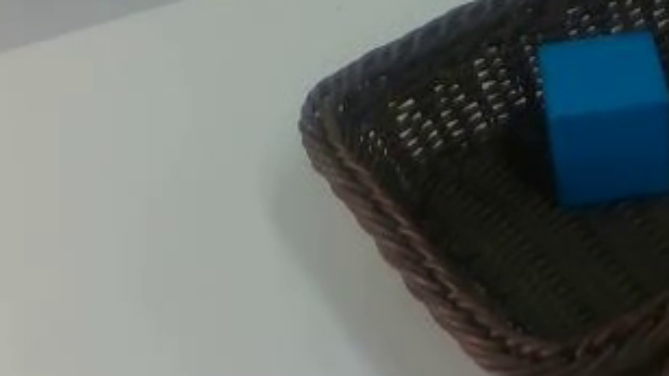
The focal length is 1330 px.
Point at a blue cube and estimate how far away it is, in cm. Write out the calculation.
Location: (607, 118)
Edge pixels: (598, 36), (619, 200)
Apparent size = sqrt((619 - 598)^2 + (200 - 36)^2) = 165 px
Real size: about 6.9 cm
Depth = focal length * real size / apparent size = 1330 * 6.9 / 165 = 55.6 cm
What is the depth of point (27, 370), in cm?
56.0
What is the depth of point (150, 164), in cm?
63.4
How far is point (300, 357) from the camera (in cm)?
54.9
